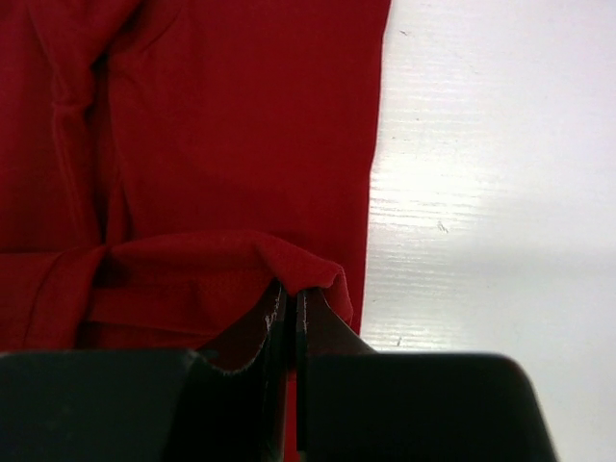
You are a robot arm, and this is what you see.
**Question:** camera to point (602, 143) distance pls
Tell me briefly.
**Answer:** About 213 millimeters.

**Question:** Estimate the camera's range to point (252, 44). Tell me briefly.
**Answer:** Roughly 188 millimeters from the viewpoint.

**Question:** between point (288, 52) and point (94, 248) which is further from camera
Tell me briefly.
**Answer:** That's point (288, 52).

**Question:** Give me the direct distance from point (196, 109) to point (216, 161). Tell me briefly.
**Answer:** Somewhere around 27 millimeters.

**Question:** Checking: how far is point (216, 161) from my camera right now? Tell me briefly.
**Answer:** About 185 millimeters.

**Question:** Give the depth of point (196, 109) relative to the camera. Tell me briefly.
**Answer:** Approximately 185 millimeters.

